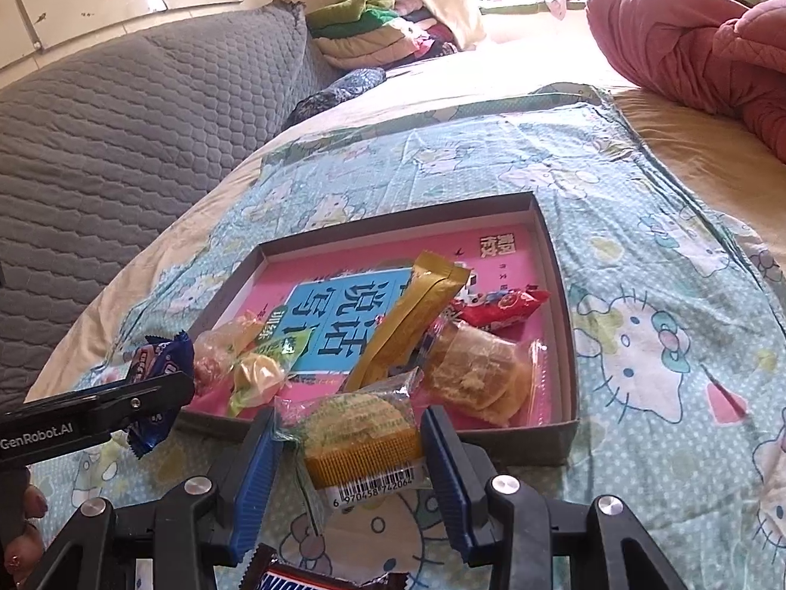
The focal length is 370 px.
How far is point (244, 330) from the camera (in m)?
0.303
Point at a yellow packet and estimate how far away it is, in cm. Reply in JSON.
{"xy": [435, 277], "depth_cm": 20.4}
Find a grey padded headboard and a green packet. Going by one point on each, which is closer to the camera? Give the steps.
Grey padded headboard: at (87, 156), depth ≈ 58.7 cm
Green packet: at (262, 369), depth ≈ 24.3 cm
Depths: 24.3 < 58.7
Closer to the camera: green packet
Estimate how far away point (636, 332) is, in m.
0.181
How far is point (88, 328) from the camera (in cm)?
50.8
